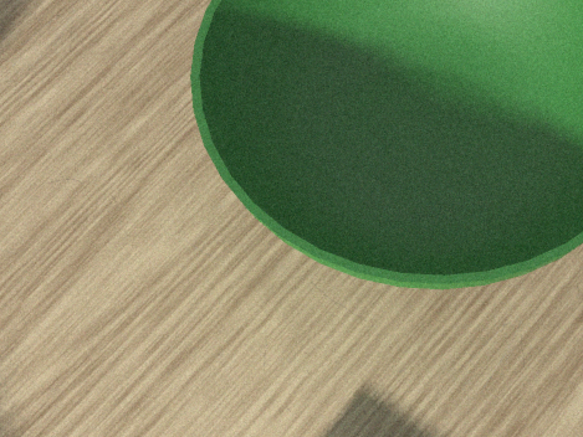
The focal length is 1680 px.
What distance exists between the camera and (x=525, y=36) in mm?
592

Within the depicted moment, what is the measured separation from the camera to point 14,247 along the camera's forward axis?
0.569 metres

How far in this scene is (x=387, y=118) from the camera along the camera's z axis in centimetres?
58.7

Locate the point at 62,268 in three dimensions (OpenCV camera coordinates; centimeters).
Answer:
(-7.6, 1.7, 56.4)

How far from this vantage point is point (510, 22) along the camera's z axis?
0.595 meters

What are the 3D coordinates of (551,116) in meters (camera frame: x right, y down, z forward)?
(0.090, -0.036, 0.582)

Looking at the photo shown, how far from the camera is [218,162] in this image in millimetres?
529

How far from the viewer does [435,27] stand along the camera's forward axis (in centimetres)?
60.1

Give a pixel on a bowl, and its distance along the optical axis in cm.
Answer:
(430, 87), 59.3 cm

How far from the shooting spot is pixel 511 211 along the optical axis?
566 mm

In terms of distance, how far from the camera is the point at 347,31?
0.598 metres
